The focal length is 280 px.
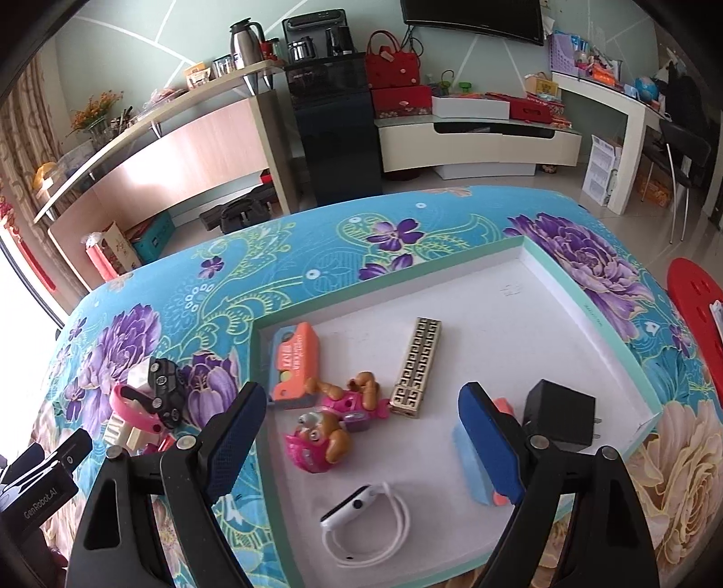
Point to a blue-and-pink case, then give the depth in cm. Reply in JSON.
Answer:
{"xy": [478, 474], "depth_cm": 13.6}

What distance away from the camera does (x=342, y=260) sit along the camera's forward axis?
12.06 inches

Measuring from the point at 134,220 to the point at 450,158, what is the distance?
5.906ft

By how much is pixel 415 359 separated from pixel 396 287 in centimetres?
7.9

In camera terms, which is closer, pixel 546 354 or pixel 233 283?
pixel 546 354

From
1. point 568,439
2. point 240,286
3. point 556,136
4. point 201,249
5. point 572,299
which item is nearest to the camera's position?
point 568,439

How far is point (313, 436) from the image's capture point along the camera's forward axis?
0.157 meters

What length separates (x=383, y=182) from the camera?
1340 mm

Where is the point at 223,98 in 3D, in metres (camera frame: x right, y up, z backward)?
(-0.729, 1.130, -1.010)

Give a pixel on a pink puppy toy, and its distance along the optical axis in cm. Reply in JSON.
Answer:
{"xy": [321, 436], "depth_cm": 15.4}

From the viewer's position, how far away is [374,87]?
1012mm

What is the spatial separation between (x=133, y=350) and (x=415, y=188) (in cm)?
133.2

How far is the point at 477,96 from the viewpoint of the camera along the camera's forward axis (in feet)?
3.383

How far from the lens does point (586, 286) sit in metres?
0.229

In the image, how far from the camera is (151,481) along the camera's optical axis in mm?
53

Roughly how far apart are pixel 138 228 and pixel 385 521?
1.817 meters

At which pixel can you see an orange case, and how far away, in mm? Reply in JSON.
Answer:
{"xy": [296, 357], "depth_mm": 211}

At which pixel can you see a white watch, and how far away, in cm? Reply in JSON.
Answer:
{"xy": [361, 521], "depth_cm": 14.3}

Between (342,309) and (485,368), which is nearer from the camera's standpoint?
(485,368)

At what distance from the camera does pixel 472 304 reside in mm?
241

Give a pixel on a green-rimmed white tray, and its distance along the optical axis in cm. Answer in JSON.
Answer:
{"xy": [582, 312], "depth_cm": 19.7}

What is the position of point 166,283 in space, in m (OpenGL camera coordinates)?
(-0.291, 0.042, -0.342)

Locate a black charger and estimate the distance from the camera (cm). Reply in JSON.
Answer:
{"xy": [558, 419], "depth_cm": 13.6}
